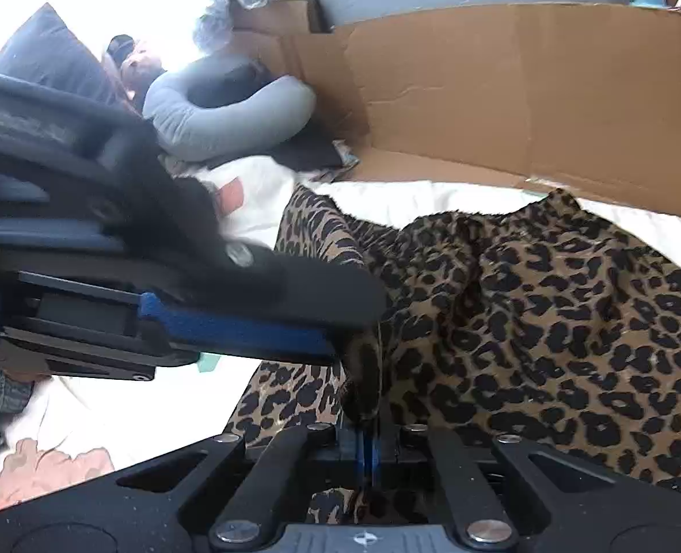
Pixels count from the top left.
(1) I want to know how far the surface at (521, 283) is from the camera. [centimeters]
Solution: 31.8
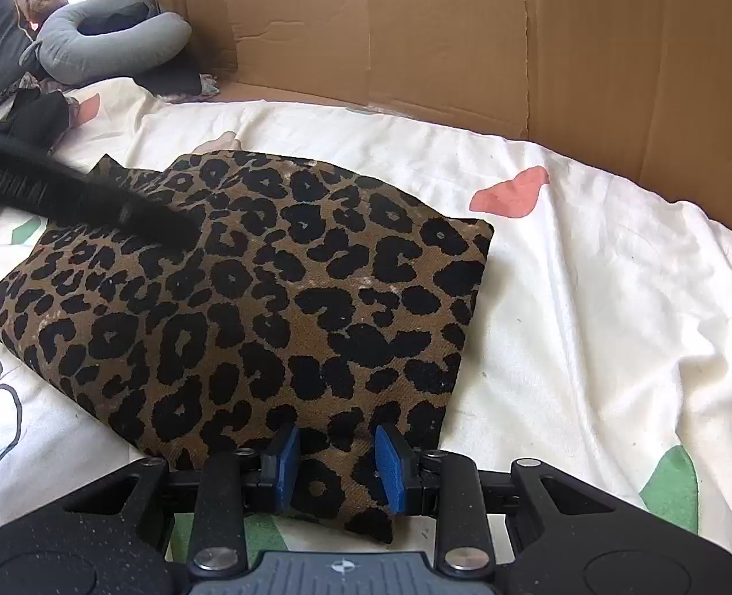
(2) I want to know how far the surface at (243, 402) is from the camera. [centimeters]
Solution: 16.4
